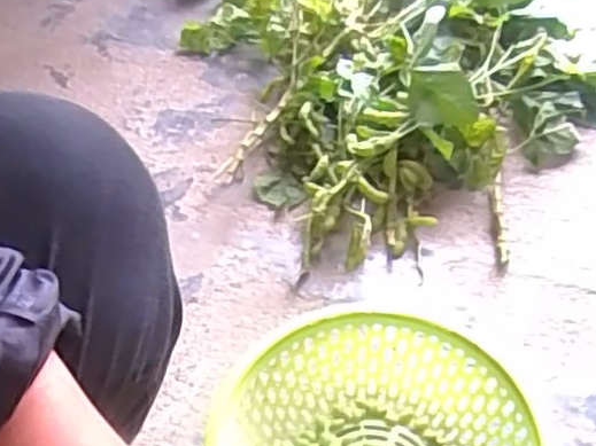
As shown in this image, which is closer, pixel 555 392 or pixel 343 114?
pixel 555 392

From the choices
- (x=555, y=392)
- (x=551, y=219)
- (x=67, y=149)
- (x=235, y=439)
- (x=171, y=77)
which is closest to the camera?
(x=67, y=149)

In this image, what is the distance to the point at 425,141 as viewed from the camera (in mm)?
964

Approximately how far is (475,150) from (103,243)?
2.203 feet

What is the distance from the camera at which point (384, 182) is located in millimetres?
917

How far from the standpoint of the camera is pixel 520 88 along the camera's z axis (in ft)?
3.333

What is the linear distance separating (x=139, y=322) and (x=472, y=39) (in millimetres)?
805

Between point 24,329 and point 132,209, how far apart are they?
131mm

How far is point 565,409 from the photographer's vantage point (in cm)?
75.5

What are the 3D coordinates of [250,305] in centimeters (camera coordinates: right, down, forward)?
(-5.0, 8.9, 83.7)

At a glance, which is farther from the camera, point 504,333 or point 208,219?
point 208,219

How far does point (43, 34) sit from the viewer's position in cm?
112.8

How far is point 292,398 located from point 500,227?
33.9 centimetres

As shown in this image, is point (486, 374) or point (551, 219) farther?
point (551, 219)

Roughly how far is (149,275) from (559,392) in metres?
0.521

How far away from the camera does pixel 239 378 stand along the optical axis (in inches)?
26.57

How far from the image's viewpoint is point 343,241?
0.897 meters

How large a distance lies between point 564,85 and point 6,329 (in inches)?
35.28

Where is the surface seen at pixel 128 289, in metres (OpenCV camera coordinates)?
(-0.083, 0.033, 0.384)

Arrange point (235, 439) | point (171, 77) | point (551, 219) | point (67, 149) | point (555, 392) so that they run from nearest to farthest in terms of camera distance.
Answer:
point (67, 149) < point (235, 439) < point (555, 392) < point (551, 219) < point (171, 77)

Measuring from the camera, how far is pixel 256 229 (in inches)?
36.14

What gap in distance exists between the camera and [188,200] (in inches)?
37.07

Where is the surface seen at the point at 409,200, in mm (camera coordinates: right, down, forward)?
(131, -26, 927)
